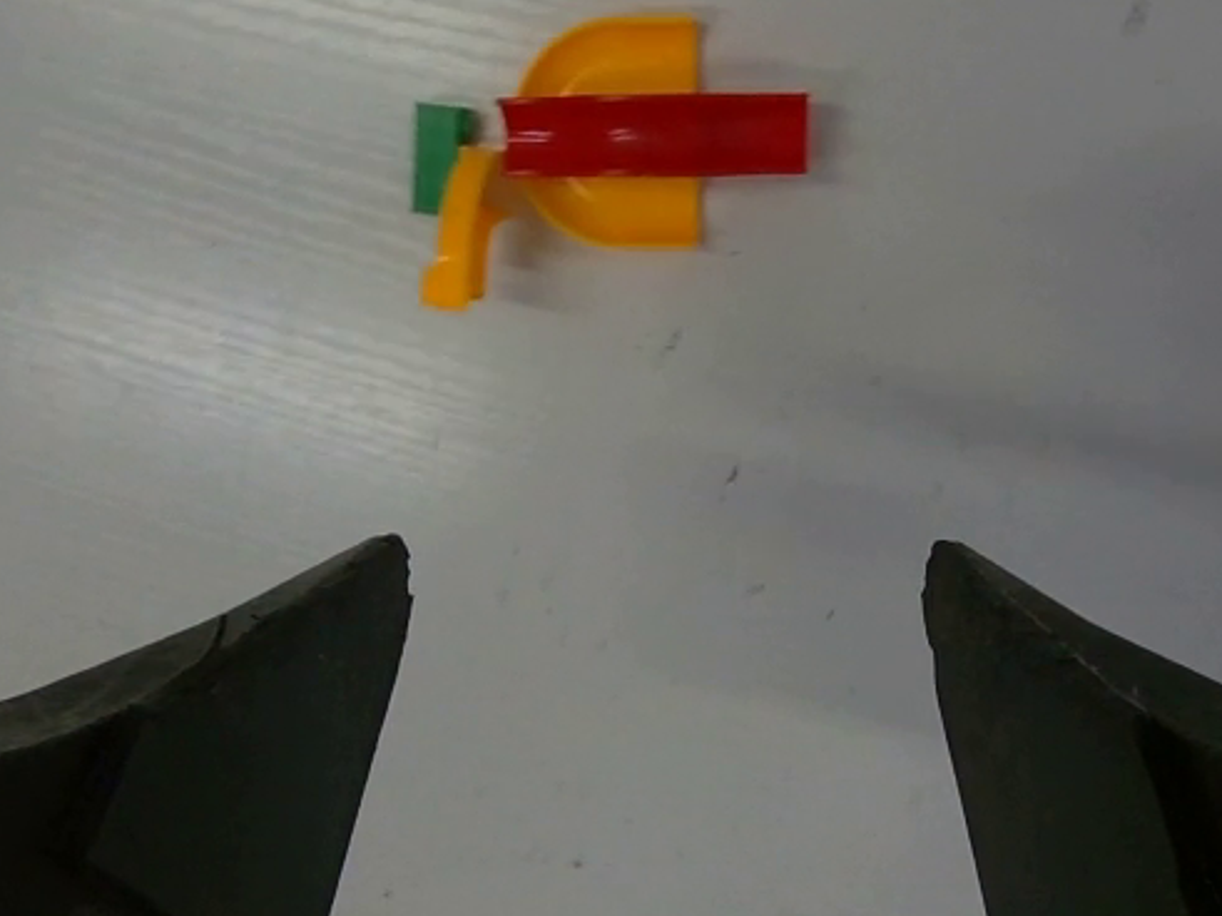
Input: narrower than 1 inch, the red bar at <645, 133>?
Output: yes
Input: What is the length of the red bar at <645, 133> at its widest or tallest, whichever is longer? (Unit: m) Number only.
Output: 0.061
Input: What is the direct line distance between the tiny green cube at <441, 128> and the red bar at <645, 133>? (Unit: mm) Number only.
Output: 50
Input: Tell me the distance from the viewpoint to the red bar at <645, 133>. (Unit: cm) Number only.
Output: 19.1
